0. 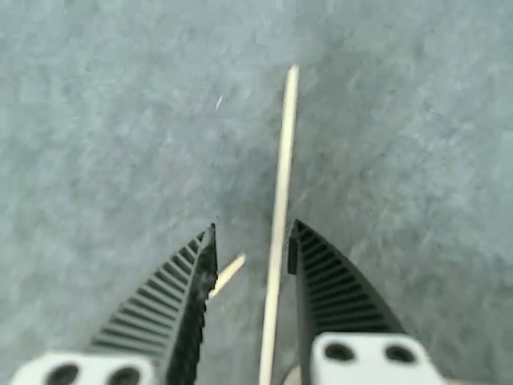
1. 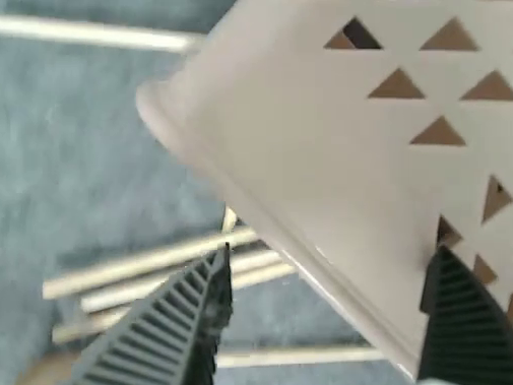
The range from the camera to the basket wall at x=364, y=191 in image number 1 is 12 cm.
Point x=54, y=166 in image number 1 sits 20 cm from the camera.
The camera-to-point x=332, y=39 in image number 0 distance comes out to 18 cm.
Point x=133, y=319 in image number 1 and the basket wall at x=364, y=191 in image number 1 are 7 cm apart.
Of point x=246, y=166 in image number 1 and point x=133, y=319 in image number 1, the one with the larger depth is point x=246, y=166 in image number 1.
